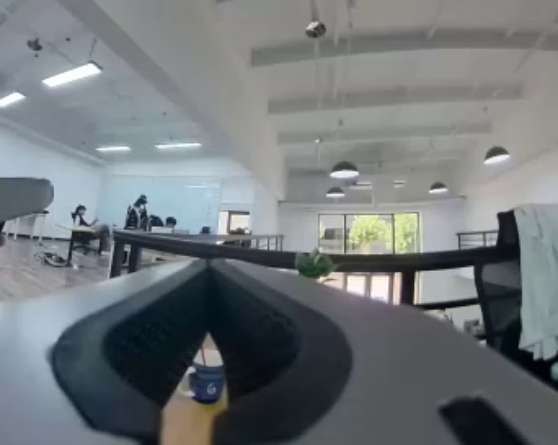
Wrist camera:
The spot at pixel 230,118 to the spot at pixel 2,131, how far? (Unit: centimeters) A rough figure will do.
562 cm
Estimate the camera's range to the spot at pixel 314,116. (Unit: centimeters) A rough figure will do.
492 cm
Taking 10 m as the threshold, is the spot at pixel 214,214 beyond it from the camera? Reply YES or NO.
NO
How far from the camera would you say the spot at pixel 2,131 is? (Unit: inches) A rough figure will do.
120 in
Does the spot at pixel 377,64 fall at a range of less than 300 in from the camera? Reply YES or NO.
YES
